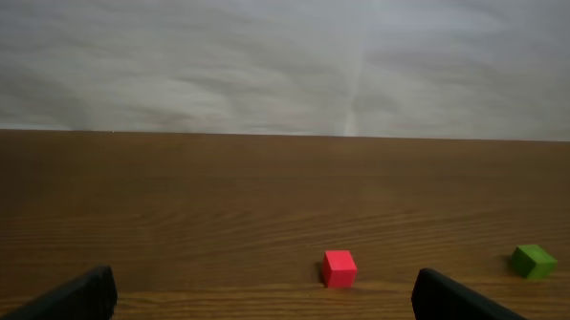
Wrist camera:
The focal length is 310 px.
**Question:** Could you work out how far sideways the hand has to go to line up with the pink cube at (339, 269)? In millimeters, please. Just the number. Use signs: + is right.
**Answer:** 73

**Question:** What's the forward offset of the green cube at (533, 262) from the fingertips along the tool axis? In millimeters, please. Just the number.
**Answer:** 193

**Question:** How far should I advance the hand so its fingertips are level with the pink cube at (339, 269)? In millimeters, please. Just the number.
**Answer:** 162

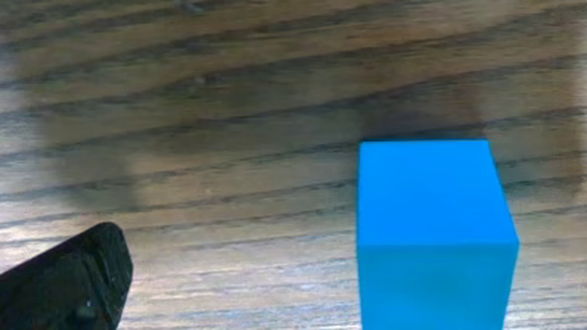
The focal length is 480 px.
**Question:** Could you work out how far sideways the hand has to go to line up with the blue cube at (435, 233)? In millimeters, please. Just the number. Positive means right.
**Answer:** 12

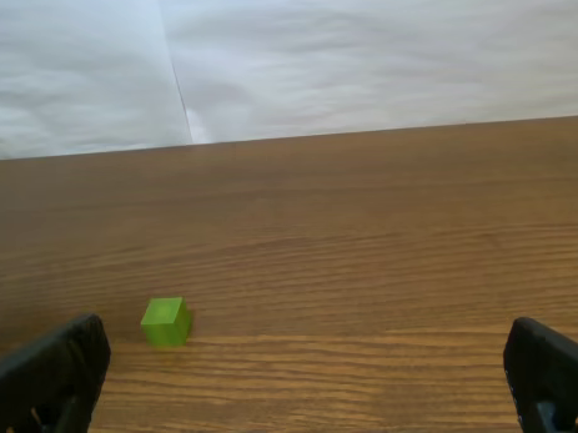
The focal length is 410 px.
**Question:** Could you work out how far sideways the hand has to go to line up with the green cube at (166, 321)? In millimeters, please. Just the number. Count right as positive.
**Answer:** -114

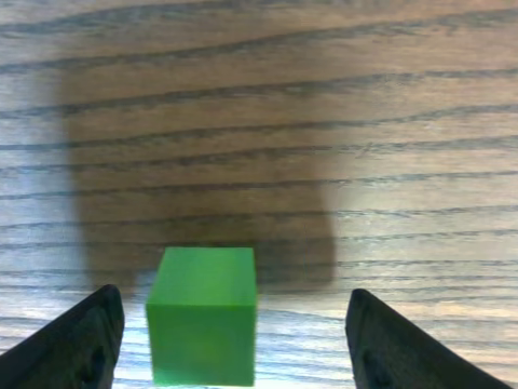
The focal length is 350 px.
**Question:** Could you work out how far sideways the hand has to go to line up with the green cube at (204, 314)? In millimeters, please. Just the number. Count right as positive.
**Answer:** -7

